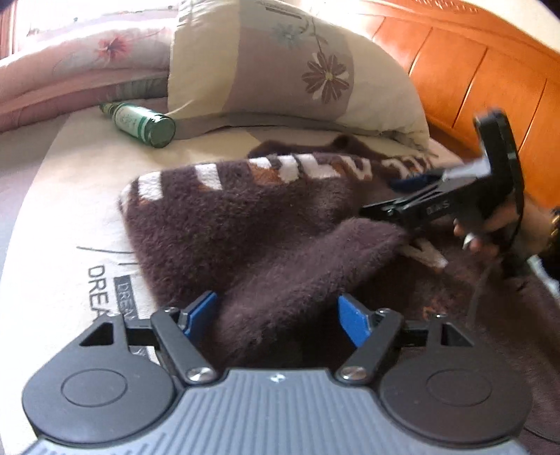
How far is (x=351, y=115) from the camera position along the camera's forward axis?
0.484 meters

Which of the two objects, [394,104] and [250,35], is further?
[394,104]

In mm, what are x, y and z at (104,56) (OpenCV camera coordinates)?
(-374, -387, 368)

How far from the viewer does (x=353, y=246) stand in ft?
0.609

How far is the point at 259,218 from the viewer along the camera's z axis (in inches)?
8.17

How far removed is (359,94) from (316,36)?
151 mm

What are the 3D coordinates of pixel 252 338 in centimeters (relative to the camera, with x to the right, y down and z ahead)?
(-1.2, 5.3, 12.2)

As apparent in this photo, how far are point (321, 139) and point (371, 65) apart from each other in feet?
0.777

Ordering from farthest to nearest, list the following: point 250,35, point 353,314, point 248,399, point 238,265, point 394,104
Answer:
point 394,104
point 250,35
point 238,265
point 353,314
point 248,399

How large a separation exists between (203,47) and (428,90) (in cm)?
85.8

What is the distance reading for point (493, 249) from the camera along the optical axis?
184mm

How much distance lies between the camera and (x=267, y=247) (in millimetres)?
195

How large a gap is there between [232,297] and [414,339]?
0.107 m

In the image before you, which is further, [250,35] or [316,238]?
[250,35]

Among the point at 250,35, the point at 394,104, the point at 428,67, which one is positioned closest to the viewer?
the point at 250,35

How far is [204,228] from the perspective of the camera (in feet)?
0.614

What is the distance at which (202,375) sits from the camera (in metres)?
0.061

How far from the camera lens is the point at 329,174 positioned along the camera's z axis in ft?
0.888

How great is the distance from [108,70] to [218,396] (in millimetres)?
638

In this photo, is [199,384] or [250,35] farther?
[250,35]

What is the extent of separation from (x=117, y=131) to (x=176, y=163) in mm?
175

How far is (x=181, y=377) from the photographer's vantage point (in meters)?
0.060

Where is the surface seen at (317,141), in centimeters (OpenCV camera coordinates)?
(7.4, -16.6, 44.1)
